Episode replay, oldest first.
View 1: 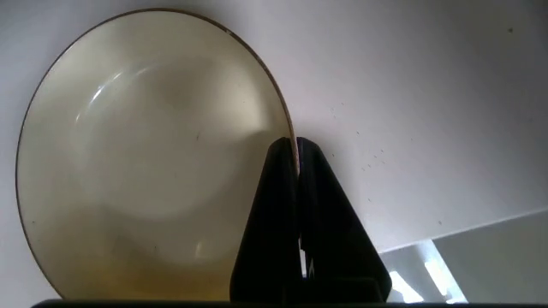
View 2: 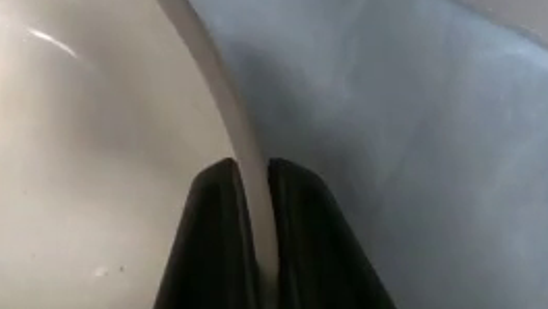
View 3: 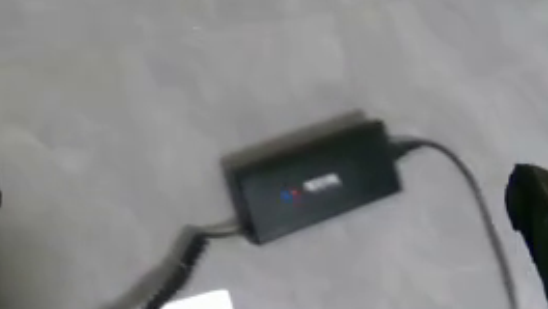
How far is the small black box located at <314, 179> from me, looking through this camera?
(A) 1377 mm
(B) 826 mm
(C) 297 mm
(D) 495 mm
(B)
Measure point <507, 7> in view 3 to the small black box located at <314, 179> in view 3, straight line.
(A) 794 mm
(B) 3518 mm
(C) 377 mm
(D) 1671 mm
(C)
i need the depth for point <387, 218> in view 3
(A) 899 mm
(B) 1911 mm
(A)
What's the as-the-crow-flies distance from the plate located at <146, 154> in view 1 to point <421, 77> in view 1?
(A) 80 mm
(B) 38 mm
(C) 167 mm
(C)
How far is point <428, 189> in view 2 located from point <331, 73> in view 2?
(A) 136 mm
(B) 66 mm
(A)
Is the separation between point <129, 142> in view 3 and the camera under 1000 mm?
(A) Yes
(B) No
(A)
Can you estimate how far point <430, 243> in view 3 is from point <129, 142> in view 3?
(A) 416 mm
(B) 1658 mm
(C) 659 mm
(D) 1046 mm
(A)
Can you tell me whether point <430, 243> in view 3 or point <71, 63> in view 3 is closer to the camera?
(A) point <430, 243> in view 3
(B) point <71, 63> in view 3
(B)
